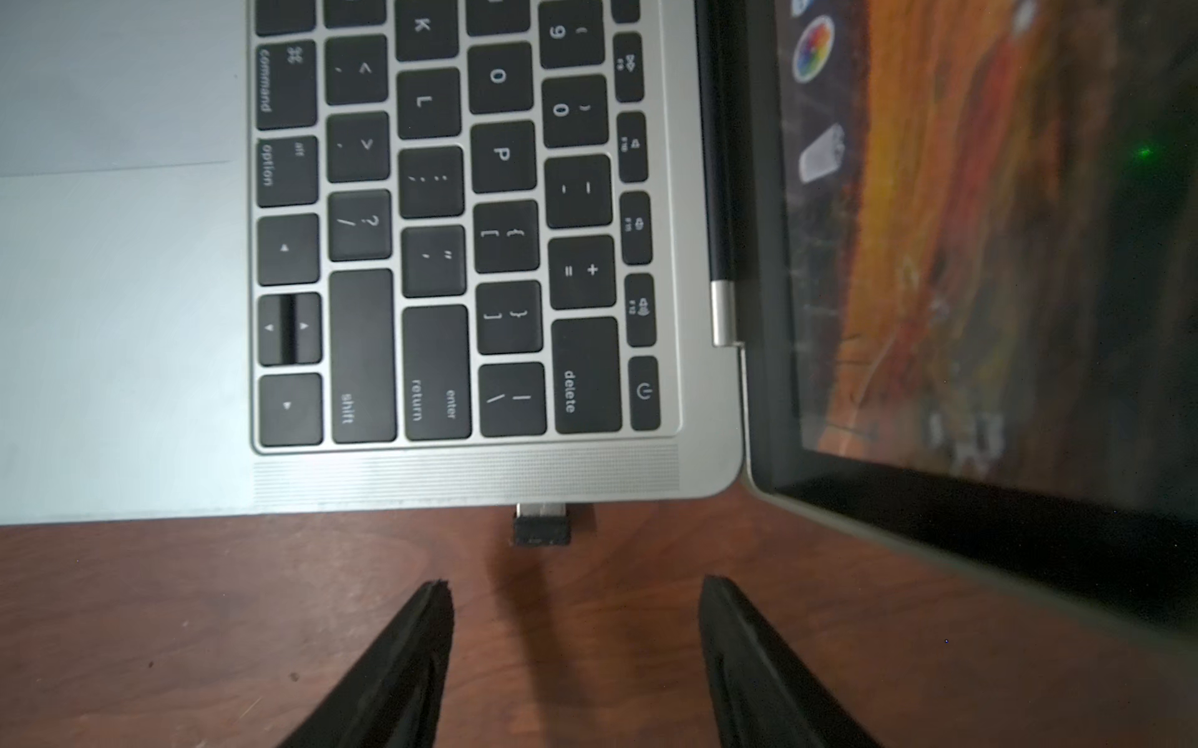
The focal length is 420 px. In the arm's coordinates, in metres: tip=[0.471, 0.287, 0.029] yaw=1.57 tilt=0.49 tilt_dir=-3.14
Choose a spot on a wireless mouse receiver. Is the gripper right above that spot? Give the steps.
Wireless mouse receiver: pixel (543, 527)
Where the gripper would land: (584, 573)
Error right in the image ≈ -0.010 m
Error up in the image ≈ 0.013 m
Image right, in the arm's axes = (cos(yaw), sin(yaw)) = (cos(1.57), sin(1.57)) = (0.001, 1.000)
Image up, in the arm's axes = (-sin(yaw), cos(yaw)) = (-1.000, 0.001)
Move = error right × image right + error up × image up = -0.010 × (0.001, 1.000) + 0.013 × (-1.000, 0.001) = (-0.013, -0.010) m
New position = tip + move = (0.471, 0.287) + (-0.013, -0.010) = (0.458, 0.277) m
Distance to move = √((-0.013)² + (-0.010)²) = 0.016 m
Lined up (within 0.02 m)? 0.016 < 0.02, so yes
